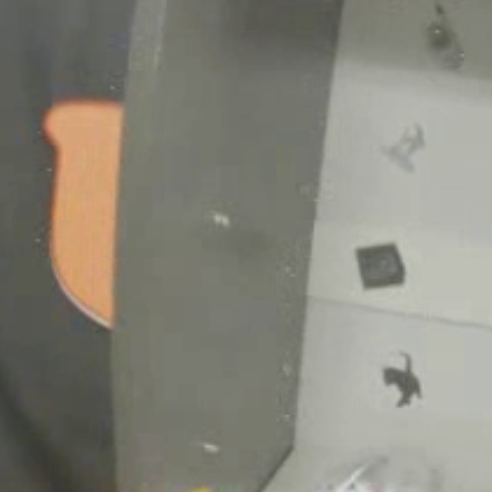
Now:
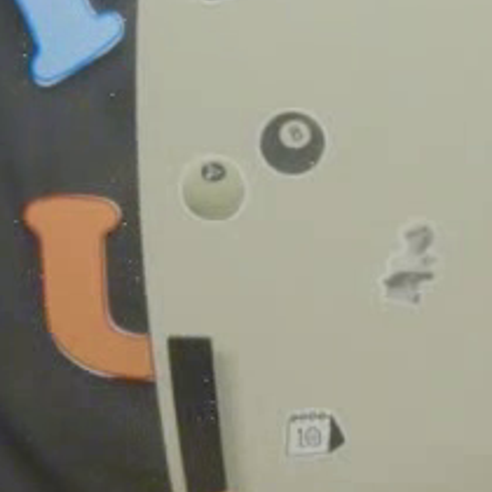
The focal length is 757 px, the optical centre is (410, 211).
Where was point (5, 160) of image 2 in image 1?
[34, 53]
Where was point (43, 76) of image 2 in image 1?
out of view
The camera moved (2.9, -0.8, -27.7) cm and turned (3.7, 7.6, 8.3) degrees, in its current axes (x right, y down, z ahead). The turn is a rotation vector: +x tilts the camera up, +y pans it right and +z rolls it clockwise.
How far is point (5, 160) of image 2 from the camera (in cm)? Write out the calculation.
Same point in image 1: (34, 53)
Lens distortion: too large to triangulate
Depth ≈ 107.3 cm
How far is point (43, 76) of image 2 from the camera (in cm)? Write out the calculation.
Same point in image 1: out of view, so can't triangulate
Depth ≈ 106.0 cm
